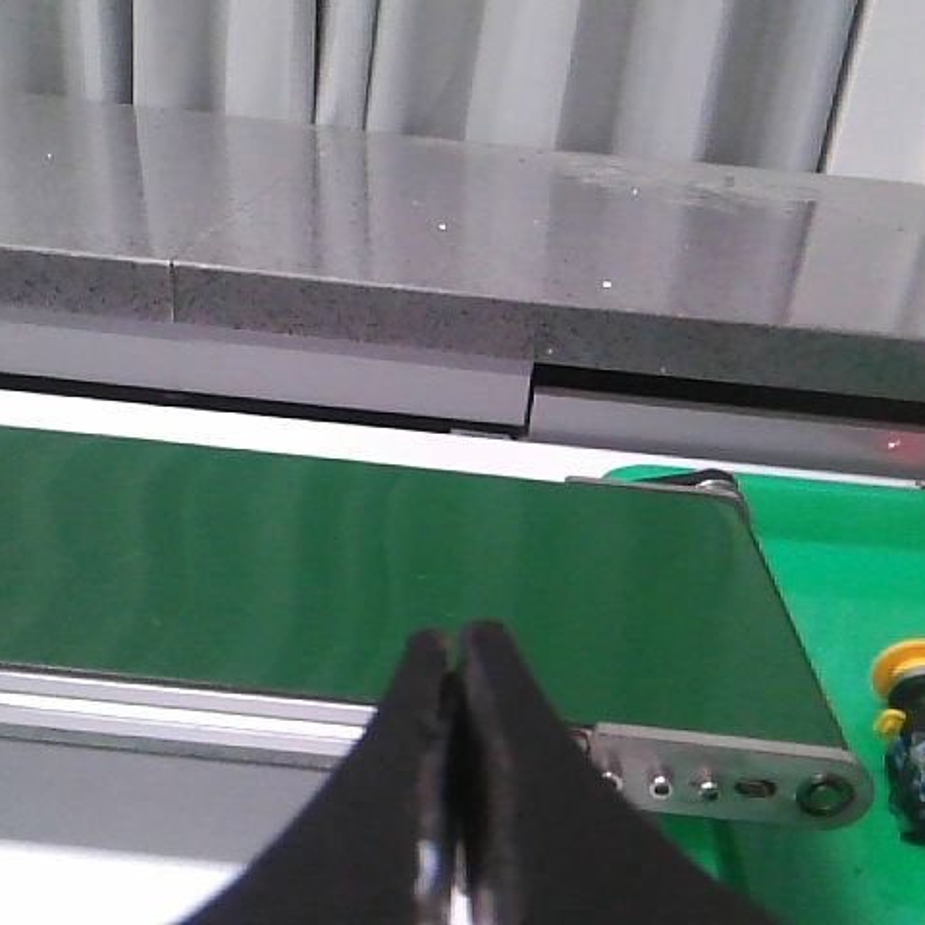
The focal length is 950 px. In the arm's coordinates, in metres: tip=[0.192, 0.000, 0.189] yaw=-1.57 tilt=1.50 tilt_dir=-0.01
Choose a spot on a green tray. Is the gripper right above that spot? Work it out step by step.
Green tray: at (877, 567)
Going straight down, the gripper lands: below the picture
Gap right in the picture ≈ 0.222 m
Gap up in the picture ≈ 0.326 m
Picture right, in the arm's axes = (cos(yaw), sin(yaw)) = (cos(-1.57), sin(-1.57)) = (0.001, -1.000)
Picture up, in the arm's axes = (-sin(yaw), cos(yaw)) = (1.000, 0.001)
Move = gap right * picture right + gap up * picture up = 0.222 * (0.001, -1.000) + 0.326 * (1.000, 0.001) = (0.326, -0.222) m
New position = tip + move = (0.192, 0.000) + (0.326, -0.222) = (0.518, -0.222) m
Length of the move = sqrt(0.326^2 + (-0.222)^2) = 0.394 m
Lined up (within 0.02 m)? 0.394 >= 0.02, so no
